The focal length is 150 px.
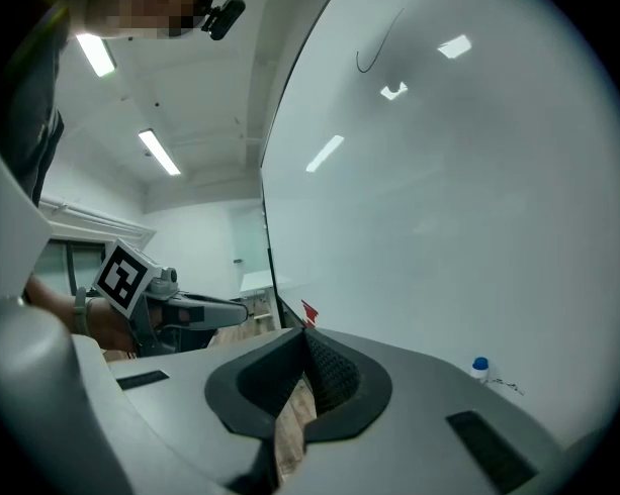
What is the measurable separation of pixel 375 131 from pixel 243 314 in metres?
0.301

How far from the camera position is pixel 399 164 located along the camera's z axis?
0.485 feet

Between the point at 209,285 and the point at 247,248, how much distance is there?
1.207 metres

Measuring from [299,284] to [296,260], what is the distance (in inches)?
3.37

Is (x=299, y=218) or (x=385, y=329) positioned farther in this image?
(x=299, y=218)

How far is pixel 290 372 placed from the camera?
8.0 cm

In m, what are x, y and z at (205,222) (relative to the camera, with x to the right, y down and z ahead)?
(-2.284, -0.553, 2.960)

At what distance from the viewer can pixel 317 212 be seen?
0.345 metres

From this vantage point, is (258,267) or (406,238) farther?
(258,267)

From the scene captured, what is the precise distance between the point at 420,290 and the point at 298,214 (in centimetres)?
37.0

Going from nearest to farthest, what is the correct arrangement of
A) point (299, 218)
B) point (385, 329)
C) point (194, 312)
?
point (194, 312)
point (385, 329)
point (299, 218)

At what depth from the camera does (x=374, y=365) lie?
2.16 inches

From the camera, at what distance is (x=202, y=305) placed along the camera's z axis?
15.5cm

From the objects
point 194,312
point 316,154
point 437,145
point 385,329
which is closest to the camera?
point 437,145

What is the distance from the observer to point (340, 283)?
0.292 metres

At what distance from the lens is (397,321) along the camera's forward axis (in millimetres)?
173

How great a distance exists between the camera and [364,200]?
0.680 feet

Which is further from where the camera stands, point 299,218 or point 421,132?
point 299,218

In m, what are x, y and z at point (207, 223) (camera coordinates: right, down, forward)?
(-2.240, -0.530, 2.977)

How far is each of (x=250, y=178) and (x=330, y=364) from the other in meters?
3.858

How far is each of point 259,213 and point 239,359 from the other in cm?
355.2

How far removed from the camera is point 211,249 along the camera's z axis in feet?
9.869

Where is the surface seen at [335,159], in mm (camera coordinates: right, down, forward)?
(46, -160, 253)
